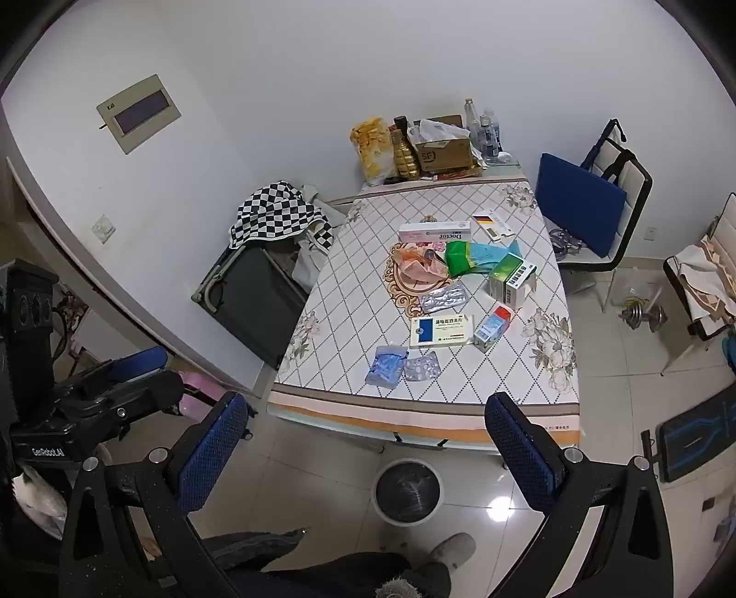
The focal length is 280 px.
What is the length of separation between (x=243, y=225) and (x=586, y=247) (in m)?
1.567

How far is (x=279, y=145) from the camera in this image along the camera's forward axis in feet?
3.929

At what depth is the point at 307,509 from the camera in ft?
3.437

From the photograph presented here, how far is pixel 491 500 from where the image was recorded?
2.793ft

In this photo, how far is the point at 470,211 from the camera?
791 mm

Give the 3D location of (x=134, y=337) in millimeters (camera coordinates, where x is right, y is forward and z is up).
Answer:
(-1918, 1768, -209)

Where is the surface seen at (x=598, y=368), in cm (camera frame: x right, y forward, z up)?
(108.6, 97.6, -26.2)

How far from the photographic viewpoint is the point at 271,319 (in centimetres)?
142.2

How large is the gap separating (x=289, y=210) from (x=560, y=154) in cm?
132.1

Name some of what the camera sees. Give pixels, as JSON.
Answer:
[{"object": "wall panel", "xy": [138, 112]}]

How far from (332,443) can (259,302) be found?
2.520 ft

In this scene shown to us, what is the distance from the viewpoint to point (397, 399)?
535mm

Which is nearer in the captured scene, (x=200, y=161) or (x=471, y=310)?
(x=471, y=310)

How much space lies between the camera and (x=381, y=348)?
23.38 inches

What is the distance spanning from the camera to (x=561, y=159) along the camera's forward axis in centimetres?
83.7

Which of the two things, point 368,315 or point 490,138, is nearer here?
point 368,315

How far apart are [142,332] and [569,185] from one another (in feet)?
9.592

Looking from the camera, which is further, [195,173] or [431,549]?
[195,173]
